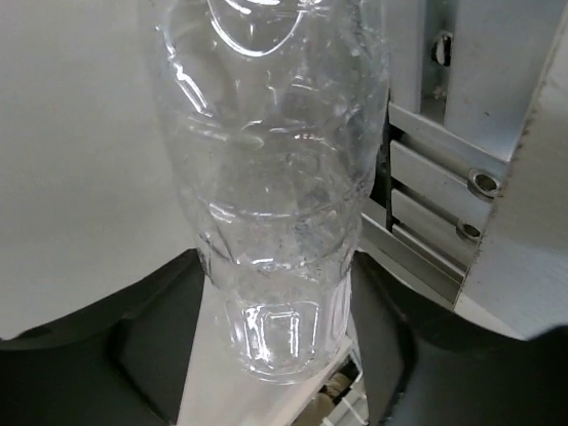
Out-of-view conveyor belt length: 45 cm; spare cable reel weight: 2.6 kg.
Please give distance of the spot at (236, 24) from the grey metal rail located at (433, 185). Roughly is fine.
0.08 m

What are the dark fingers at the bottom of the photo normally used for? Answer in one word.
Gripping

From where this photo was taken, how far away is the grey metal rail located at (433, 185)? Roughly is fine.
0.13 m

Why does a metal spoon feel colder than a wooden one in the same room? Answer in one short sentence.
Metal conducts heat away from your hand faster than wood does.

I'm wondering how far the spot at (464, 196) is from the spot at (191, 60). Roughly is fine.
0.09 m

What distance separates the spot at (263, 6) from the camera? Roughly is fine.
0.09 m

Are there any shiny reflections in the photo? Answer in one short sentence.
Yes, bright highlights show on the shiny clear plastic.

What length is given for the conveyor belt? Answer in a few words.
45 cm

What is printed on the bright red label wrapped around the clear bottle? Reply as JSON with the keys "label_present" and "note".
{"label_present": false, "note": "The clear bottle has no red label in view; its visible surface is bare and see-through."}

